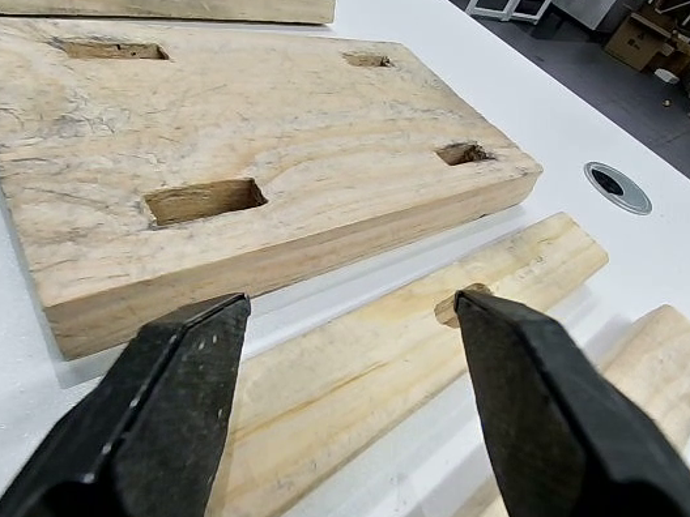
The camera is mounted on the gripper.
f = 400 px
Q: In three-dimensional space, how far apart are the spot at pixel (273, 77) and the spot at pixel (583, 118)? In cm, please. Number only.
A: 32.0
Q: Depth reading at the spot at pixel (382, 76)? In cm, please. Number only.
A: 23.5
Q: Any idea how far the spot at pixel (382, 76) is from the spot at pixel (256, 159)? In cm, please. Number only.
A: 12.0
